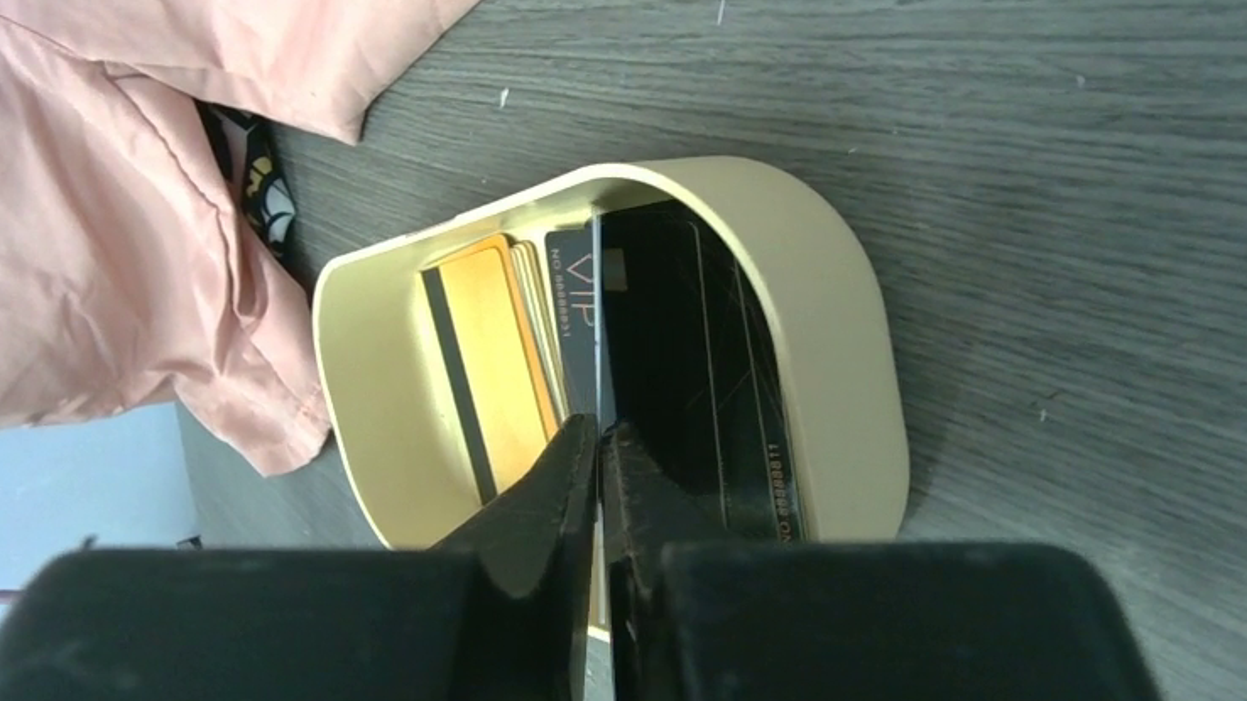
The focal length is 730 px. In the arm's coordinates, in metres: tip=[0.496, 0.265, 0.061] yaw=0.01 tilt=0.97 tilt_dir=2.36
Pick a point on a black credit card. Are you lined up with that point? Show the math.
Black credit card: at (697, 369)
Spot straight below the gripper: (725, 385)
Error right in the picture ≈ 0.008 m (measured in the arm's xy plane; from this camera angle, the point appears left of the landing spot)
Error up in the picture ≈ 0.011 m
Picture right, in the arm's axes = (cos(yaw), sin(yaw)) = (cos(0.01), sin(0.01)) = (1.000, 0.010)
Picture up, in the arm's axes = (-sin(yaw), cos(yaw)) = (-0.010, 1.000)
Move = error right × picture right + error up × picture up = 0.008 × (1.000, 0.010) + 0.011 × (-0.010, 1.000) = (0.008, 0.011) m
Goal = tip + move = (0.496, 0.265) + (0.008, 0.011) = (0.504, 0.276) m
Length of the move = √(0.008² + 0.011²) = 0.014 m
Lined up (within 0.02 m)? 0.014 < 0.02, so yes
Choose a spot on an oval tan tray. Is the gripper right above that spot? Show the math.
Oval tan tray: at (849, 335)
Spot straight below the gripper: (725, 385)
Error right in the picture ≈ 0.042 m
Error up in the picture ≈ 0.025 m
Picture right, in the arm's axes = (cos(yaw), sin(yaw)) = (cos(0.01), sin(0.01)) = (1.000, 0.010)
Picture up, in the arm's axes = (-sin(yaw), cos(yaw)) = (-0.010, 1.000)
Move = error right × picture right + error up × picture up = 0.042 × (1.000, 0.010) + 0.025 × (-0.010, 1.000) = (0.042, 0.025) m
Goal = tip + move = (0.496, 0.265) + (0.042, 0.025) = (0.538, 0.290) m
Length of the move = √(0.042² + 0.025²) = 0.049 m
Lined up (within 0.02 m)? 0.049 ≥ 0.02, so no
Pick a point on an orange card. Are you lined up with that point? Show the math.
Orange card: at (494, 352)
Spot straight below the gripper: (725, 385)
Error right in the picture ≈ -0.082 m
Error up in the picture ≈ -0.005 m (measured in the arm's xy plane; from this camera angle, the point appears above the landing spot)
Picture right, in the arm's axes = (cos(yaw), sin(yaw)) = (cos(0.01), sin(0.01)) = (1.000, 0.010)
Picture up, in the arm's axes = (-sin(yaw), cos(yaw)) = (-0.010, 1.000)
Move = error right × picture right + error up × picture up = -0.082 × (1.000, 0.010) + (-0.005) × (-0.010, 1.000) = (-0.082, -0.006) m
Goal = tip + move = (0.496, 0.265) + (-0.082, -0.006) = (0.414, 0.259) m
Length of the move = √((-0.082)² + (-0.006)²) = 0.082 m
Lined up (within 0.02 m)? 0.082 ≥ 0.02, so no
